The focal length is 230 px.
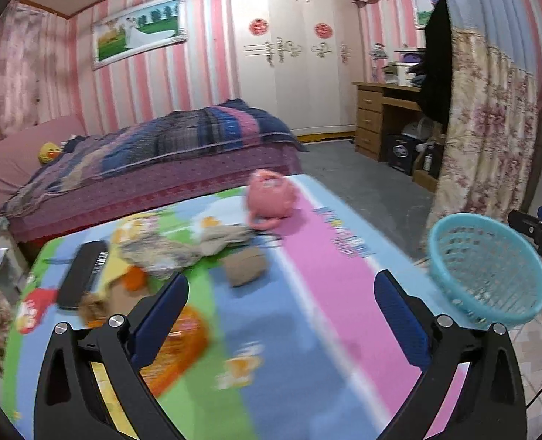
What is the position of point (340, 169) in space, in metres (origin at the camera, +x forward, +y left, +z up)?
(1.790, -0.567, 0.410)

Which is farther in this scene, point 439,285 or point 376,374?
point 439,285

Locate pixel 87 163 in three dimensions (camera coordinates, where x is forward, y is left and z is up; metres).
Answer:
(0.952, 1.041, 0.301)

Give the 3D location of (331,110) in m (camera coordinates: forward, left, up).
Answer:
(2.420, -0.707, 1.289)

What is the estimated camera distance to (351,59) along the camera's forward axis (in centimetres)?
213.2

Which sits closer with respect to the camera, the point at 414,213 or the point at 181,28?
the point at 414,213

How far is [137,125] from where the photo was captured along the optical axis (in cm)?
204.0

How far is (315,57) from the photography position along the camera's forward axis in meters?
2.04

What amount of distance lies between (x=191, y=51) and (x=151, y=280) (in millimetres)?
2967

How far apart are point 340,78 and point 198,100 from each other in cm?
176.5

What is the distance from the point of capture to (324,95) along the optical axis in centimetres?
230.6

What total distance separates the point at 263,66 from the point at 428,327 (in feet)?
8.31

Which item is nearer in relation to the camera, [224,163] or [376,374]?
[376,374]

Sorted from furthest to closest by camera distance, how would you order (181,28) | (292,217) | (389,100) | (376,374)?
1. (181,28)
2. (389,100)
3. (292,217)
4. (376,374)

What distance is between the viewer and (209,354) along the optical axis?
0.652ft

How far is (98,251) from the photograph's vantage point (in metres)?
0.32

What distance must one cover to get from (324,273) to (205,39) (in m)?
3.07

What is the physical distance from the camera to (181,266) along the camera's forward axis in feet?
0.96

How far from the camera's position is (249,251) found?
0.957 ft

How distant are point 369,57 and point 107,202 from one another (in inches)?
117.20

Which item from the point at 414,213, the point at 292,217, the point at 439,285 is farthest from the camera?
the point at 414,213

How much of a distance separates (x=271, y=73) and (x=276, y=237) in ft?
7.58

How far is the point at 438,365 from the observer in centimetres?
4.2
